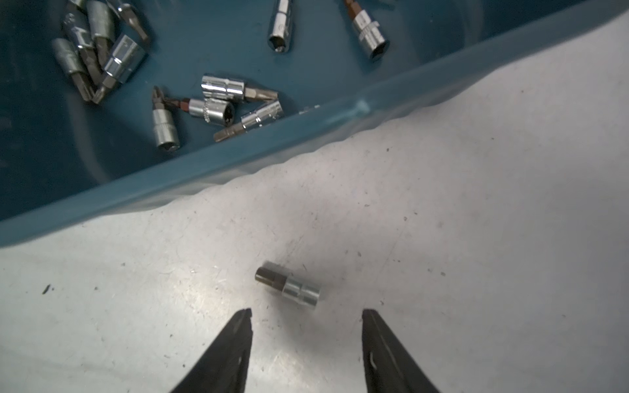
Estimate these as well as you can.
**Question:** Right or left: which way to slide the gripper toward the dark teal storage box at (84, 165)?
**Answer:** Left

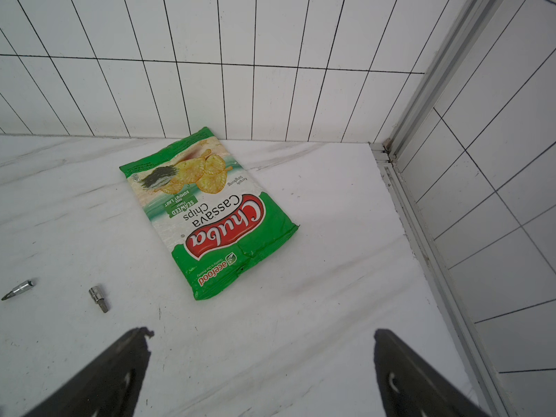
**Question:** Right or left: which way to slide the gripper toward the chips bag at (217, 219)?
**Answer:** Left

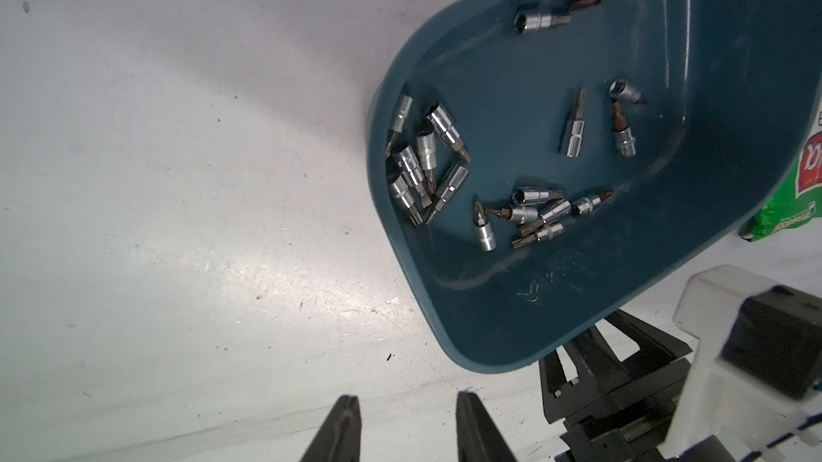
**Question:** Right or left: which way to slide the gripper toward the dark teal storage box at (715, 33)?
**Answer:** Right

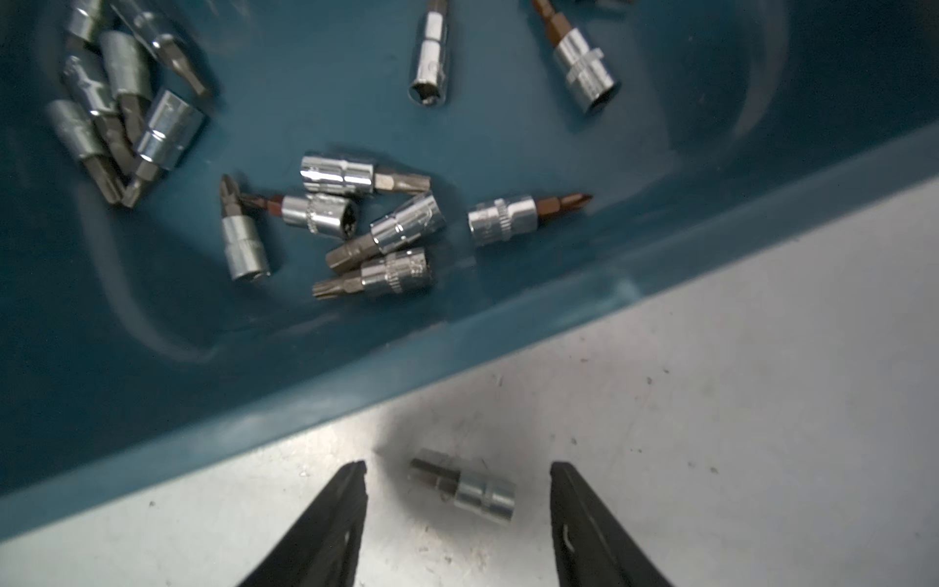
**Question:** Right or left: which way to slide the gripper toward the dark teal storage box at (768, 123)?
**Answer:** Right

